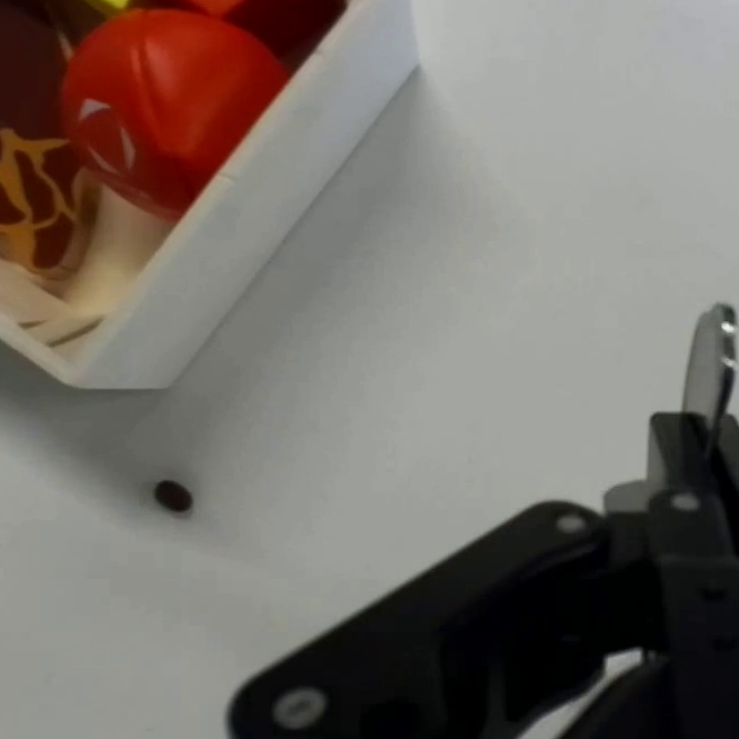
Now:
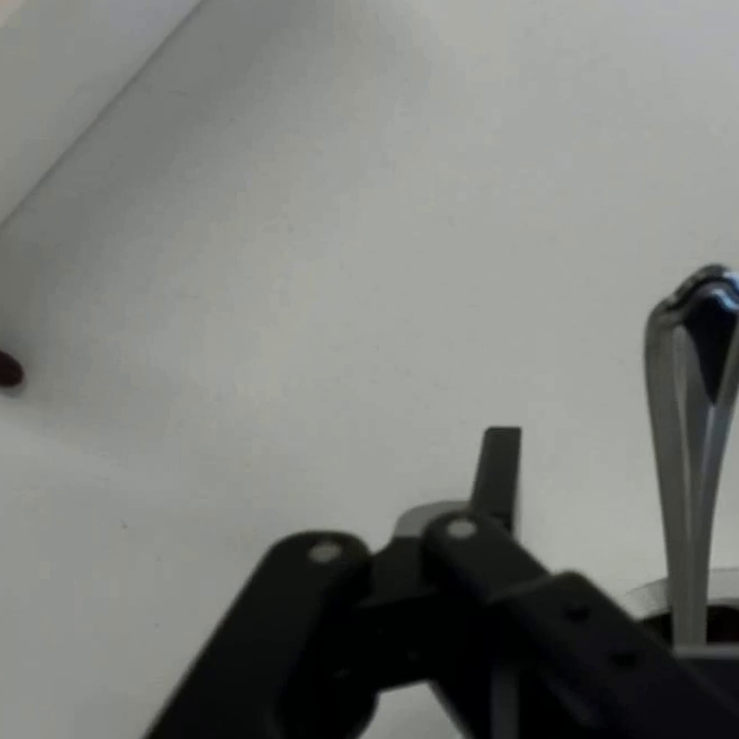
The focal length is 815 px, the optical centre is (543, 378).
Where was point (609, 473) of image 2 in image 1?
hidden
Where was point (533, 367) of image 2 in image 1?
[608, 468]
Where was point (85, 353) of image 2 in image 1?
[238, 480]
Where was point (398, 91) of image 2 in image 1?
[478, 245]
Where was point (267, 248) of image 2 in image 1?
[378, 383]
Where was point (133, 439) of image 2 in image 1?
[277, 549]
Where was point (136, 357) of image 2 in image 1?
[277, 481]
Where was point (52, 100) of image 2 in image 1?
[213, 288]
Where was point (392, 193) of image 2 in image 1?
[478, 329]
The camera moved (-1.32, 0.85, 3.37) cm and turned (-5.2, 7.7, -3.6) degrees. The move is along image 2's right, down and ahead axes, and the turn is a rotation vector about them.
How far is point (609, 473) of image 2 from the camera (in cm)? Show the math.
In image 1: hidden, so can't triangulate
Estimated depth ≈ 24.2 cm
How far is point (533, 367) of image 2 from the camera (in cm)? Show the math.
In image 1: (608, 468)
Lens distortion: small
Corrected for the turn = (608, 468) rotated by (5.2, -7.7, 3.6) degrees = (495, 394)
Shift in x = 495 - 533 = -38 px
Pixels from centre = 495 - 543 = -48 px
Depth = (focal length × move right - pixels from centre × move ahead) / shift = (815 × (-1.32) - (-48) × 3.37) / (-38) = (-1075.8 - (-161.76)) / (-38) = -914.04 / (-38) = 24.1 cm
